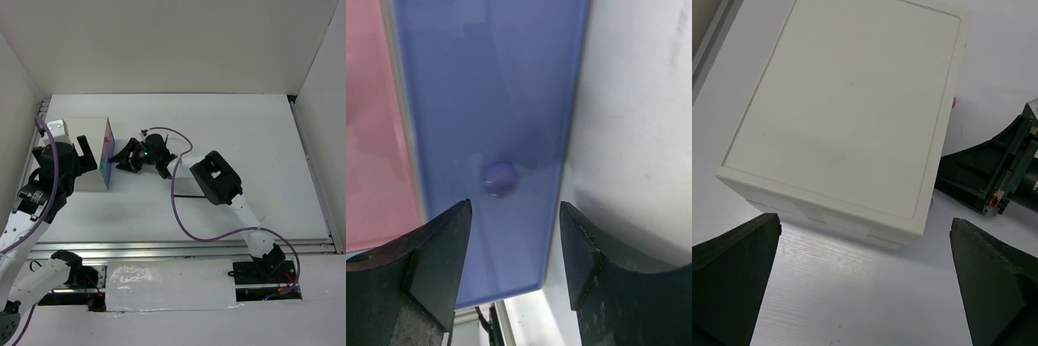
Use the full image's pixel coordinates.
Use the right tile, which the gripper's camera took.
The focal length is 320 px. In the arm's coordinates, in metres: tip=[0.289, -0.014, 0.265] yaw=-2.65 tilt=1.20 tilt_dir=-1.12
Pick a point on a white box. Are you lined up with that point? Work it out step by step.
White box: pixel (851, 112)
Spot straight below the gripper: (848, 266)
Gap right in the image ≈ -0.006 m
Gap up in the image ≈ 0.114 m
Image right, in the arm's axes = (cos(yaw), sin(yaw)) = (cos(-2.65), sin(-2.65)) = (-0.882, -0.472)
Image up, in the arm's axes = (-sin(yaw), cos(yaw)) = (0.472, -0.882)
Move = gap right × image right + gap up × image up = -0.006 × (-0.882, -0.472) + 0.114 × (0.472, -0.882) = (0.059, -0.098) m
Target = tip + move = (0.289, -0.014) + (0.059, -0.098) = (0.348, -0.112) m
Distance to move = √(0.059² + (-0.098)²) = 0.114 m
Lined up (within 0.02 m)? 0.114 ≥ 0.02, so no
